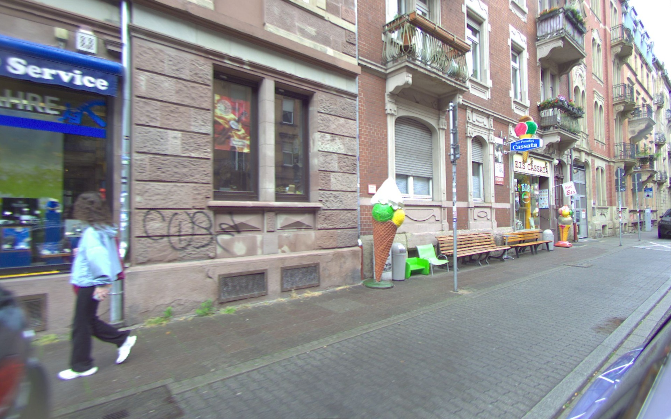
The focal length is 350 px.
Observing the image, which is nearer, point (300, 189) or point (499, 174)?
point (300, 189)

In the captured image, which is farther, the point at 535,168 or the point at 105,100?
the point at 535,168

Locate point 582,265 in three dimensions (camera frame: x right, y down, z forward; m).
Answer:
(6.55, 1.52, 9.06)

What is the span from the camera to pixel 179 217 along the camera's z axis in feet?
15.5

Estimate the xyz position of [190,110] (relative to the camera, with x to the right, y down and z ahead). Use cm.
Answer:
(-199, -129, 490)

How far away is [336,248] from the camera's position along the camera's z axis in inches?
258

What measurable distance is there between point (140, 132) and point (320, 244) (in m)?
3.32

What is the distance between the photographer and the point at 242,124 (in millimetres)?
5755

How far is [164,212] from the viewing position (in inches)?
182

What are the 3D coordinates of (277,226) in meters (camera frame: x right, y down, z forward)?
(-0.89, 0.35, 5.83)

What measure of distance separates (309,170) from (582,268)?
7348mm

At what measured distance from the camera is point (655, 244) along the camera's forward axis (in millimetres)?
14554

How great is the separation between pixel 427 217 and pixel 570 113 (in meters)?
10.2

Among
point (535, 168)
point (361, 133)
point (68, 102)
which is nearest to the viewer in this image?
point (68, 102)

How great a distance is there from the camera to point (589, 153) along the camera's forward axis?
1793 centimetres

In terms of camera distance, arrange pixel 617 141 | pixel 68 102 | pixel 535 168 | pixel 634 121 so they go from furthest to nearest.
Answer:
1. pixel 634 121
2. pixel 617 141
3. pixel 535 168
4. pixel 68 102

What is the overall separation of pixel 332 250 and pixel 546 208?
1200 centimetres

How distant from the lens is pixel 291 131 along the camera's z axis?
803cm

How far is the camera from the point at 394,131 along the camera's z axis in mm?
7951

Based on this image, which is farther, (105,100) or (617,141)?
(617,141)

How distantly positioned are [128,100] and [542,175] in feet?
49.4

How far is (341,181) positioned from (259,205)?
184 cm

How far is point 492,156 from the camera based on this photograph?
11.0 m
